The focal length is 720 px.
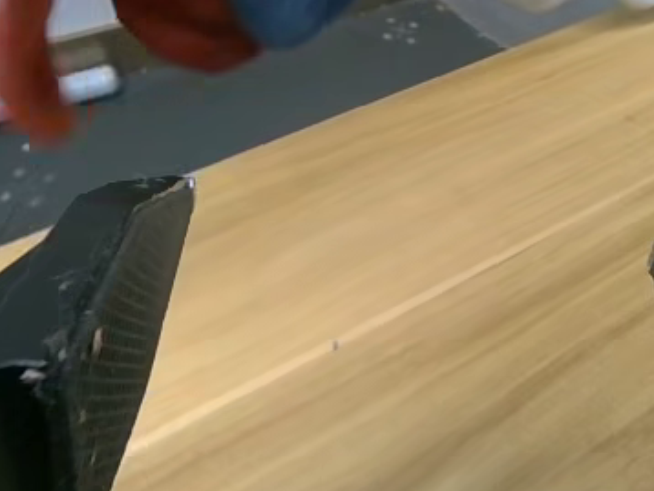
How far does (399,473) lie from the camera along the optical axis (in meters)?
0.248

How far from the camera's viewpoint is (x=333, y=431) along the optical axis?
258 millimetres

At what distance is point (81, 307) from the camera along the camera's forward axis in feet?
0.225

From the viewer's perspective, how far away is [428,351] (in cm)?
27.0

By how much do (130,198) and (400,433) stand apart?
0.190 metres

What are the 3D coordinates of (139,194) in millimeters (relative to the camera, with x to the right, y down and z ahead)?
(-23, -6, 88)

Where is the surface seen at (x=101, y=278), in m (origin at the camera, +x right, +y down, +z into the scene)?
(-0.022, 0.003, 0.072)

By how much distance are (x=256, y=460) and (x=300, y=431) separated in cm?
1.8

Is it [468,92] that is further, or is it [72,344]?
[468,92]

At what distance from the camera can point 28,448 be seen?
0.219 feet

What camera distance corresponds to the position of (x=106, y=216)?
81 mm

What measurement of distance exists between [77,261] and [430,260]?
22.9cm

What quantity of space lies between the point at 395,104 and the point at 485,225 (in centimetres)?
8.1

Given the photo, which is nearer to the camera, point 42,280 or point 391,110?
point 42,280

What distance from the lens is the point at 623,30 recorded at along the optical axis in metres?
0.351

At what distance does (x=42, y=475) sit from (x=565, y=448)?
213mm

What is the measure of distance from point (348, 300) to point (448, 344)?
0.043 meters

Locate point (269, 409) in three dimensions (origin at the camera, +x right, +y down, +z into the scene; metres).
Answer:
(-0.021, 0.059, 0.264)

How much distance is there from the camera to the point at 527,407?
0.254m

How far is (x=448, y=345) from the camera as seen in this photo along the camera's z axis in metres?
0.271

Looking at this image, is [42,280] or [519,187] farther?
[519,187]
